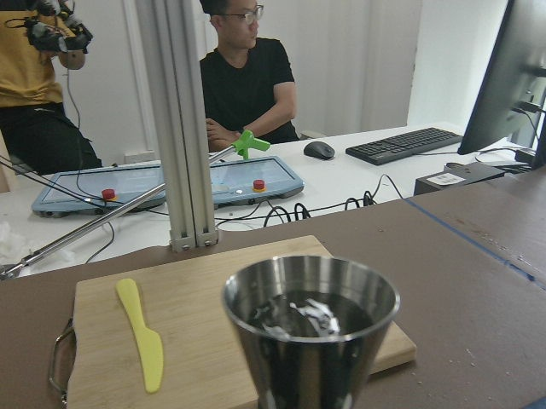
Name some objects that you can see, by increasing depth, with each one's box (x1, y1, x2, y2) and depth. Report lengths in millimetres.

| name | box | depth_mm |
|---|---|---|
| stainless steel cup | [223, 256, 399, 409] | 138 |
| wooden cutting board | [68, 236, 416, 409] | 380 |
| yellow plastic knife | [115, 279, 164, 394] | 400 |
| aluminum extrusion post | [135, 0, 218, 251] | 453 |
| black computer monitor | [458, 0, 546, 154] | 880 |
| red push button | [102, 188, 117, 201] | 909 |
| red push button | [253, 179, 266, 193] | 959 |
| black box | [414, 162, 505, 195] | 969 |
| black computer mouse | [304, 141, 335, 160] | 1260 |
| black keyboard | [346, 128, 462, 165] | 1297 |

